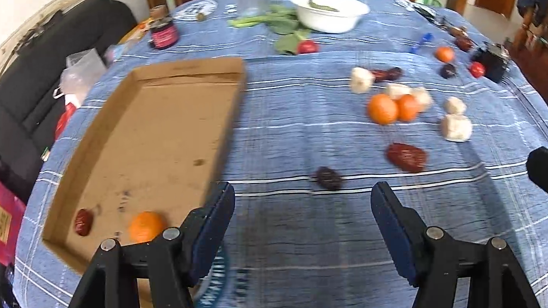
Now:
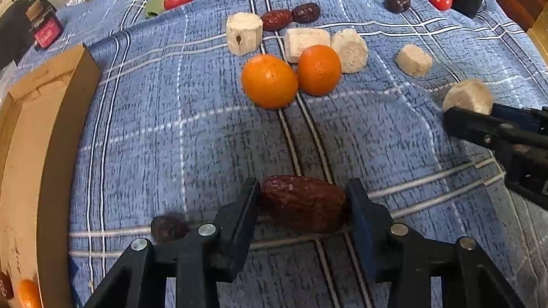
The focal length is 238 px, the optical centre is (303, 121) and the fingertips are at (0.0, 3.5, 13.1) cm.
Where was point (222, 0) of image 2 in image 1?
[339, 56]
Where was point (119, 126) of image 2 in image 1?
[274, 119]
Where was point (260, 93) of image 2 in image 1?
[380, 115]
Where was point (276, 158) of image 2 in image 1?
[385, 149]
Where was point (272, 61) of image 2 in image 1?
[387, 100]
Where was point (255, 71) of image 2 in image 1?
[378, 104]
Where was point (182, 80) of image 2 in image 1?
[323, 101]
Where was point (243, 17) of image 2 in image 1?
[361, 71]
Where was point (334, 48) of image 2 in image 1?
[415, 97]
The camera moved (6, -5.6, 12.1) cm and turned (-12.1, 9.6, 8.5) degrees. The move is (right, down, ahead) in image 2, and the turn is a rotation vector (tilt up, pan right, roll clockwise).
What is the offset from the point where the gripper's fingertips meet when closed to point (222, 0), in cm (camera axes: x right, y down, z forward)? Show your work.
Same point in image 1: (339, 56)
Lens distortion: too large to triangulate
Depth by eye ≈ 20.8 cm
Right of the camera ≈ -8.2 cm
Down from the camera ≈ -12.2 cm
Offset = (right, down, depth) - fingertips = (-8.2, -12.2, 20.8) - (0.0, 3.5, 13.1) = (-8.2, -15.7, 7.7) cm
Between the fingers? no
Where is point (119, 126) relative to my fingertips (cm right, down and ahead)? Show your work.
Same point in image 1: (274, 119)
Lens distortion: too large to triangulate
Depth by eye ≈ 14.3 cm
Right of the camera ≈ -14.2 cm
Down from the camera ≈ 0.4 cm
Offset = (right, down, depth) - fingertips = (-14.2, 0.4, 14.3) - (0.0, 3.5, 13.1) = (-14.2, -3.1, 1.2) cm
Between the fingers? no
